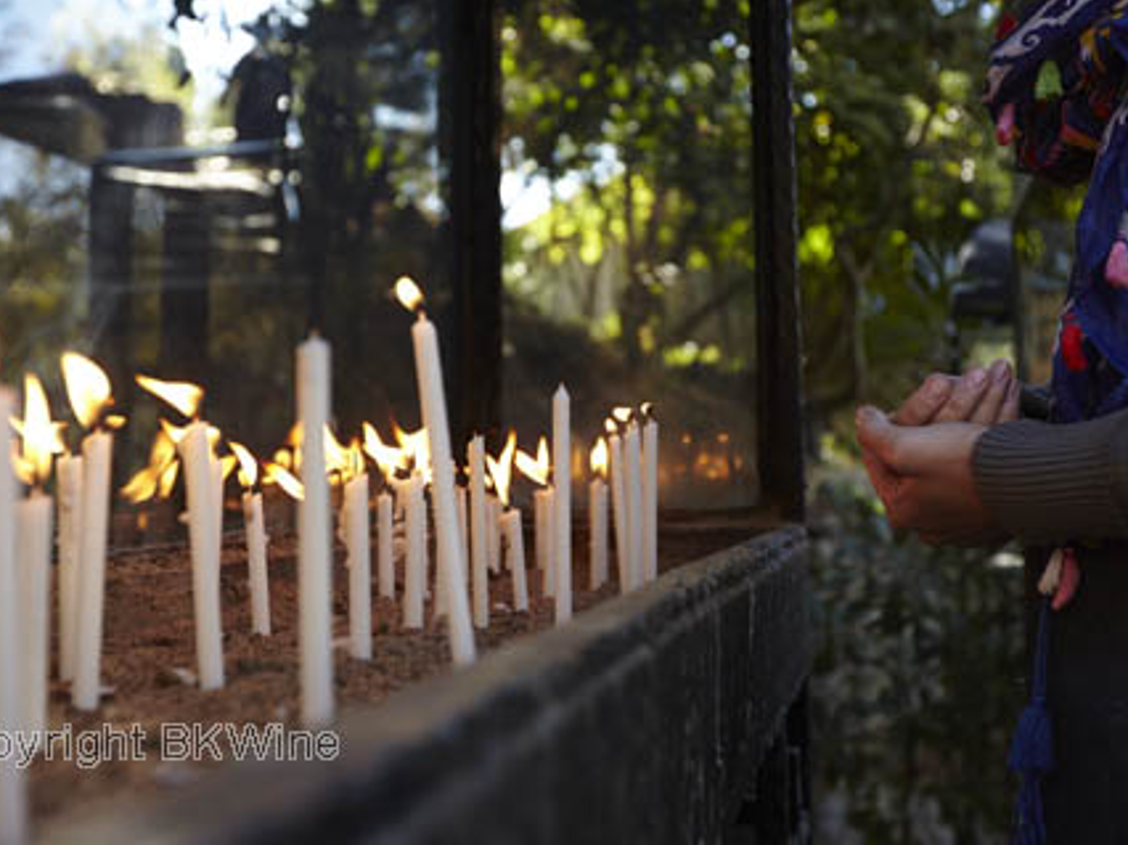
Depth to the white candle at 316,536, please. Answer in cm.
66.0 cm.
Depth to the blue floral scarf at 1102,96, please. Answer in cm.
110.6 cm.
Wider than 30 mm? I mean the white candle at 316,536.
No.
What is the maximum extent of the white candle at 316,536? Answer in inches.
6.4 in.
